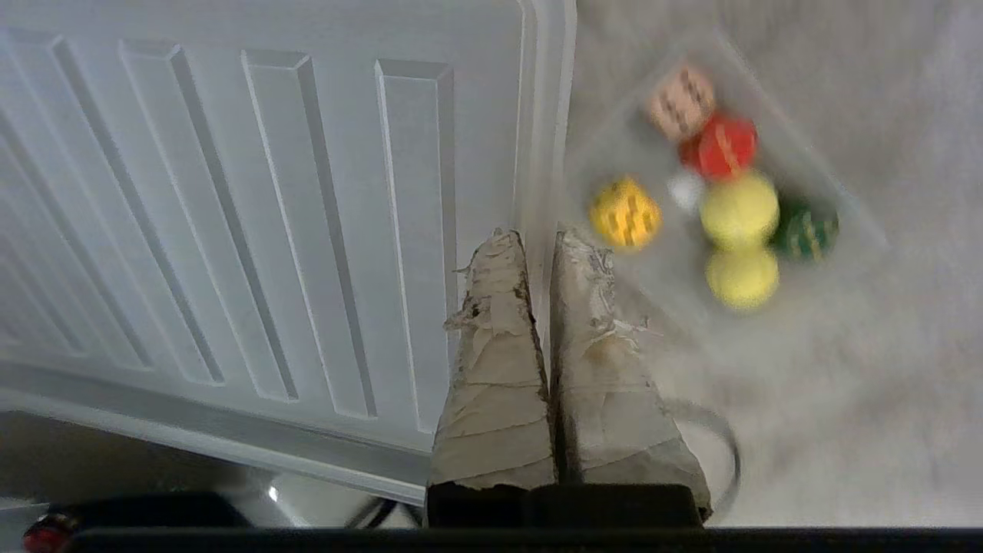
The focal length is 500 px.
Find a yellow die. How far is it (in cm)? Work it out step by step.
Location: (626, 216)
Endpoints: (601, 191), (650, 239)
Span in pixels = √((650 - 601)² + (239 - 191)²) = 69 px
Actual span ≈ 6.1 cm
Distance from the camera = focal length · actual span / span in pixels = 500 · 6.1 / 69 = 44.2 cm
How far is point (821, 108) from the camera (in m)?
0.441
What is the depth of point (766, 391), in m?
0.594
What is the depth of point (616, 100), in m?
0.437
